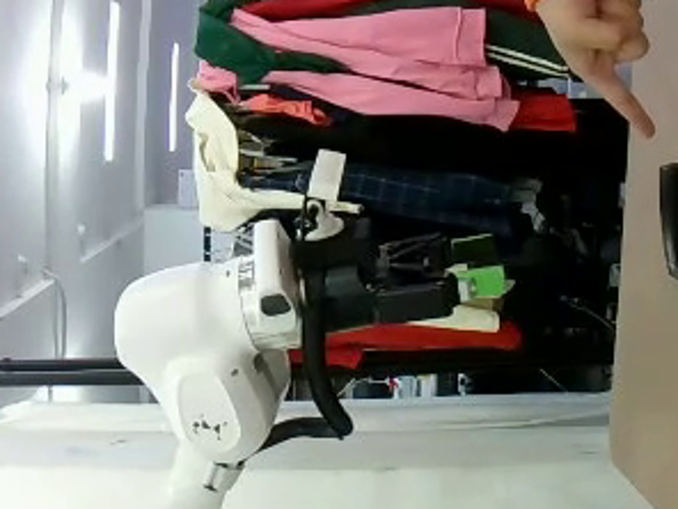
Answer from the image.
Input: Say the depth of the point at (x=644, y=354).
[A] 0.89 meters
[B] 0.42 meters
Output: [A]
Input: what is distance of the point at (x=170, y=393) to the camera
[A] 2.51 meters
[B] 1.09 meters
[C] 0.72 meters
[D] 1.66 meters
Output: [C]
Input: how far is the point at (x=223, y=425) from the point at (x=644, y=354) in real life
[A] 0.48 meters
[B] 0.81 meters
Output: [A]
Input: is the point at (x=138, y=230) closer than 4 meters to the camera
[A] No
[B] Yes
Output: [A]
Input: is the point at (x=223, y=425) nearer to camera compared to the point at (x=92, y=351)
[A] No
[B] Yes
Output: [B]
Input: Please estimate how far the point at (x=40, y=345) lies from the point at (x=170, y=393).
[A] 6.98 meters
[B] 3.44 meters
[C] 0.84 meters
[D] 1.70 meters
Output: [B]
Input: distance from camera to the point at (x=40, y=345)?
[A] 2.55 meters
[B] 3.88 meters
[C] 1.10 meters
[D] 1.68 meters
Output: [B]
